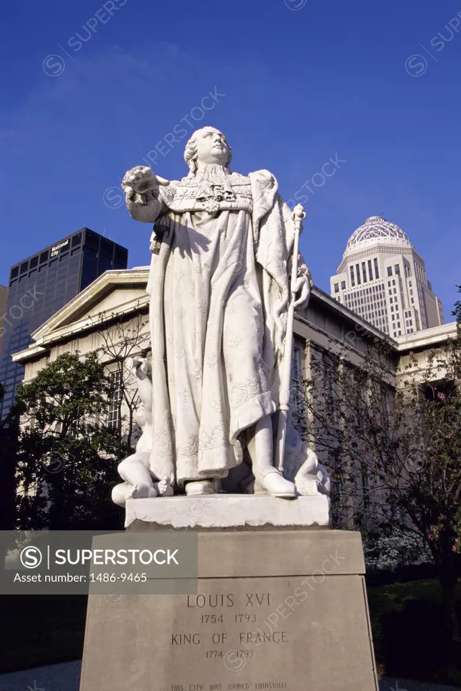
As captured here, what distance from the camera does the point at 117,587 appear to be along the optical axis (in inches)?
170

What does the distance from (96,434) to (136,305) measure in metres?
7.65

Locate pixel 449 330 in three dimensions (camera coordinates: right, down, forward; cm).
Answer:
(1388, -96, 3966)

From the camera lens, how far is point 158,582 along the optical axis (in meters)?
4.31

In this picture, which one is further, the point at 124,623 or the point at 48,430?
the point at 48,430

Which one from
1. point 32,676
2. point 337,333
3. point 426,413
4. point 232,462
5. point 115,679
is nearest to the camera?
point 115,679

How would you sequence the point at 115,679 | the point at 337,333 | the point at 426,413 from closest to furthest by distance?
the point at 115,679
the point at 426,413
the point at 337,333

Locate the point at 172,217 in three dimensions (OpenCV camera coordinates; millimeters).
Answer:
(-557, -1228, 6000)

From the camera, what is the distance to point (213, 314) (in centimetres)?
551

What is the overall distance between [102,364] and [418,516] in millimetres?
13797

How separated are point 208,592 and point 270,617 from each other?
1.47 feet

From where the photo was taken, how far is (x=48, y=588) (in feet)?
34.2

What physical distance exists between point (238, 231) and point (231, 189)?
0.46 metres

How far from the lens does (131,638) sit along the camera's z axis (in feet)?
13.6

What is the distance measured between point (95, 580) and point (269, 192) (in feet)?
12.7

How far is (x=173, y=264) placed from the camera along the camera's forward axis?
5.86 m

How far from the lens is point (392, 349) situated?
90.9 ft

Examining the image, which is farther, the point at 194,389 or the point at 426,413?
the point at 426,413

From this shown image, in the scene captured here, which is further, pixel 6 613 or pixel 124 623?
pixel 6 613

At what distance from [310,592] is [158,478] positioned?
153 centimetres

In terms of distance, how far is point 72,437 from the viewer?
963 inches

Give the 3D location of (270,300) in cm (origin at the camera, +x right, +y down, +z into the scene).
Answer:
(38, -42, 581)

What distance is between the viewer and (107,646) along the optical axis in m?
4.13
